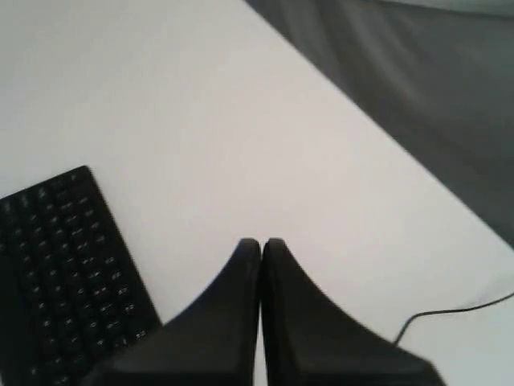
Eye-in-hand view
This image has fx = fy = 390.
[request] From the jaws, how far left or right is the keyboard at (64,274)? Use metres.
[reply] 0.197 meters to the left
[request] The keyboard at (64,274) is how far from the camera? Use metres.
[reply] about 0.412 meters
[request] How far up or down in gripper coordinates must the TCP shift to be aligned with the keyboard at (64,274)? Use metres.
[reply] 0.165 meters down
